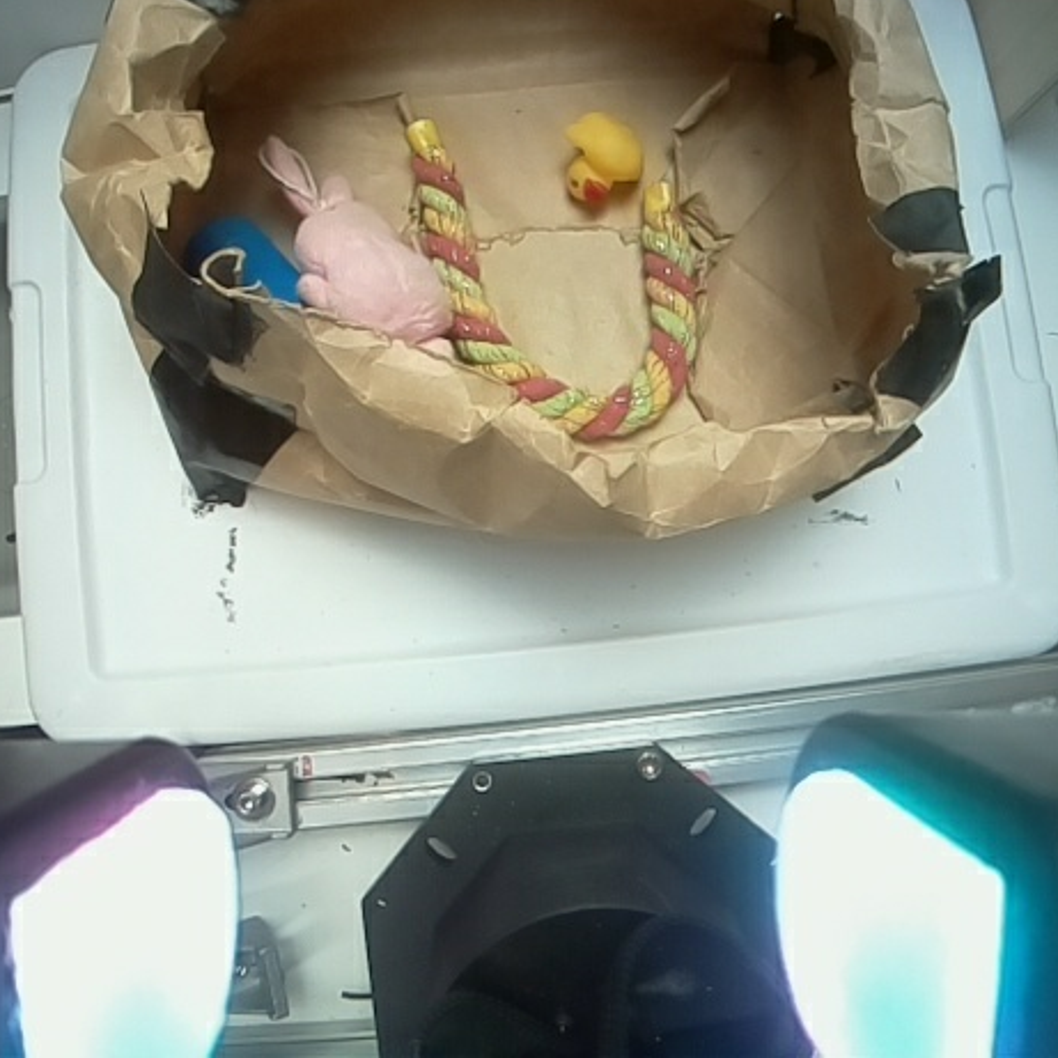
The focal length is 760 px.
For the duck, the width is 2.5 cm.
